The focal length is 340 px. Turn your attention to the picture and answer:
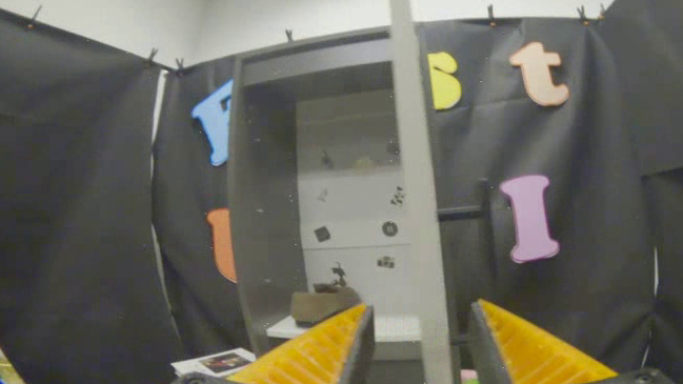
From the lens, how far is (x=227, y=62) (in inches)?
39.04

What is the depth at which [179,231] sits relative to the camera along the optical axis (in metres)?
0.94

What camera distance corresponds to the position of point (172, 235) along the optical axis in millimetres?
942

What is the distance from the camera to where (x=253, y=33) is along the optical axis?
3.489 feet

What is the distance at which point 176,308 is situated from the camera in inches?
36.05

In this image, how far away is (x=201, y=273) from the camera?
0.91m

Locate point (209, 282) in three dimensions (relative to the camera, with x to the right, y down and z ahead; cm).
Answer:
(-39.3, 29.9, 90.1)

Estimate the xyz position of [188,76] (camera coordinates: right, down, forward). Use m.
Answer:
(-0.552, -0.436, 1.025)

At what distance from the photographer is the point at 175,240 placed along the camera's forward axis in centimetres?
93.8

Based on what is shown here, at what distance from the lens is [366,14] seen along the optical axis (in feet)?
3.14

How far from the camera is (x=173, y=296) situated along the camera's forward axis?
3.022ft

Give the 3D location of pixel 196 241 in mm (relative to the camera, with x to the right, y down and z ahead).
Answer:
(-436, 169, 928)
